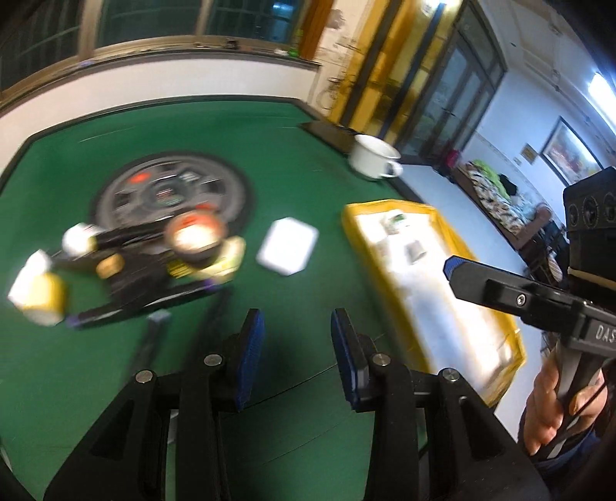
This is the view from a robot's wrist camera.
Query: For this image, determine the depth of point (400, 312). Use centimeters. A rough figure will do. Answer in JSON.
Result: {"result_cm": 21}
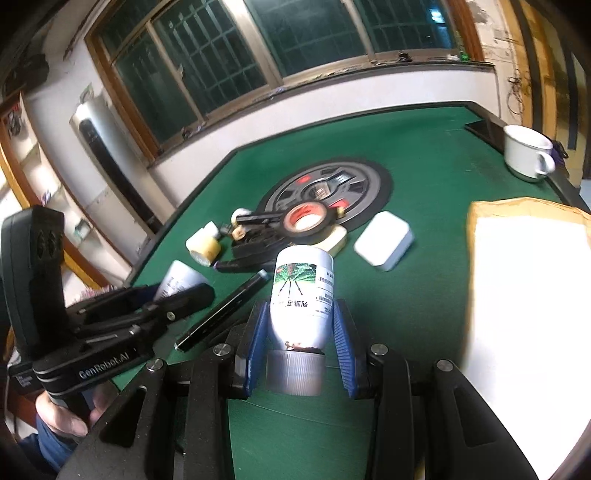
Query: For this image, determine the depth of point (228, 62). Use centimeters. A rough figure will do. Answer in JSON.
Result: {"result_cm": 114}
